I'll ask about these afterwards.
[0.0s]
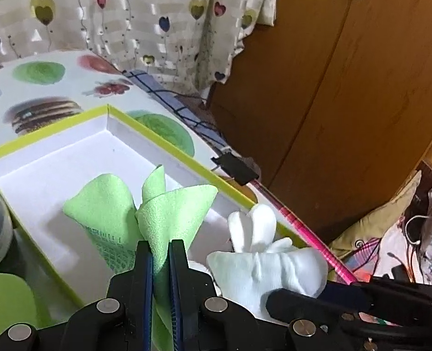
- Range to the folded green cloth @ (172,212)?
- 0.124 m
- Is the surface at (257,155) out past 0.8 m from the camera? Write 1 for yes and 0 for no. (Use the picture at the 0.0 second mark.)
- 1
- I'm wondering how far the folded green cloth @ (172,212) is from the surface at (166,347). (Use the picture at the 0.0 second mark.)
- 0.060 m
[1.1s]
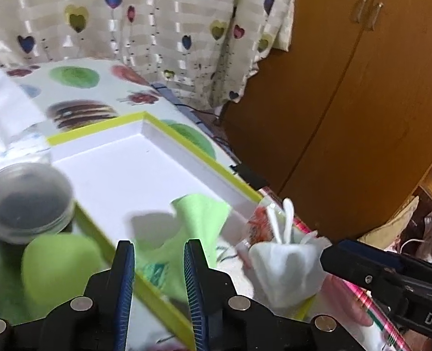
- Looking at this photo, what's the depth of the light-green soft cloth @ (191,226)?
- 0.174 m
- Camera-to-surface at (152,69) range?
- 0.810 m
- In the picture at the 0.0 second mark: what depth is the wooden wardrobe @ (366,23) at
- 0.652 m
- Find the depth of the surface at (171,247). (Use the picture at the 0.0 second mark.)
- 0.110 m
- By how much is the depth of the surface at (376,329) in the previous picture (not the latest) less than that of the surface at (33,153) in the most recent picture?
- 0.086 m
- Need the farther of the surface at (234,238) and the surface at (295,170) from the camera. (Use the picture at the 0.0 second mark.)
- the surface at (295,170)
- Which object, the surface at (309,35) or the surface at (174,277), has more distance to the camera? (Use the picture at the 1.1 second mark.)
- the surface at (309,35)
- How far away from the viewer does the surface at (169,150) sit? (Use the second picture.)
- 0.340 m
